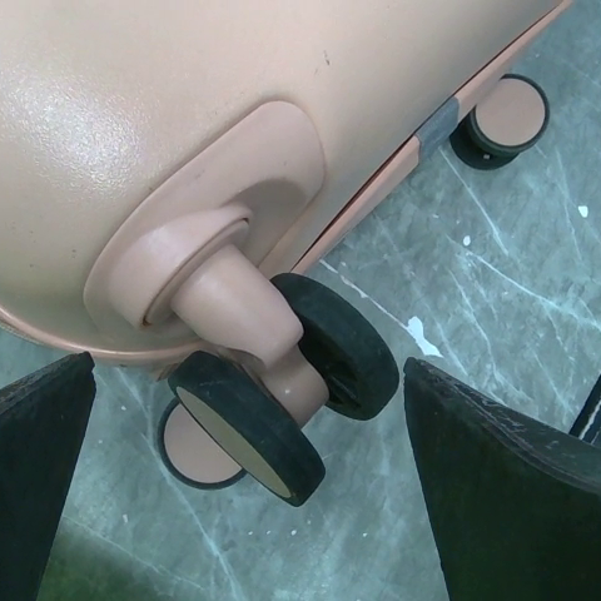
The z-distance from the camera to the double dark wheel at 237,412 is 142 millimeters.
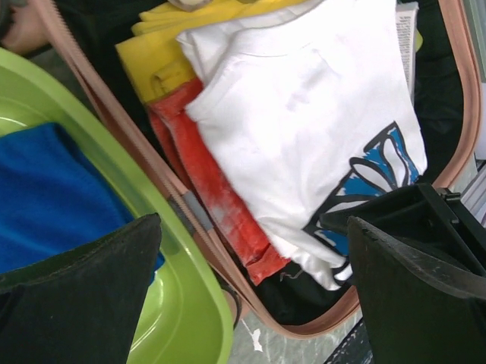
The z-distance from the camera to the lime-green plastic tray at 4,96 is 203 millimeters.
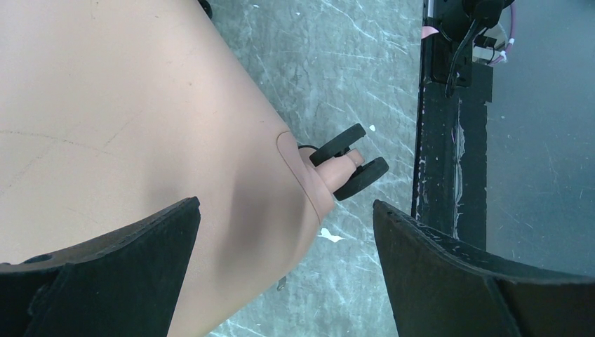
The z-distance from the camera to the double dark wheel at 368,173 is 247 millimeters.
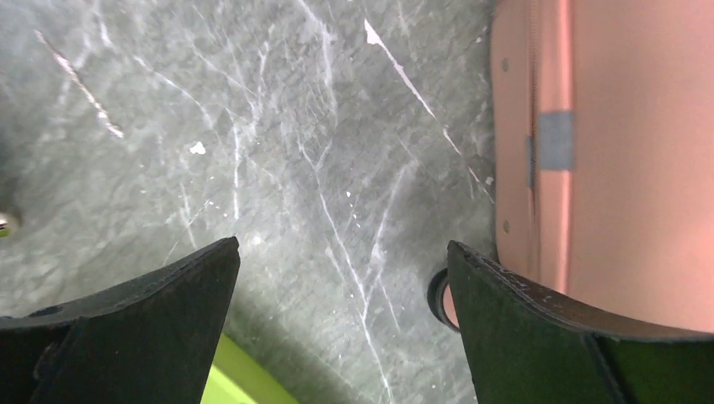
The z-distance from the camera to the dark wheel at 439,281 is 331 millimeters.
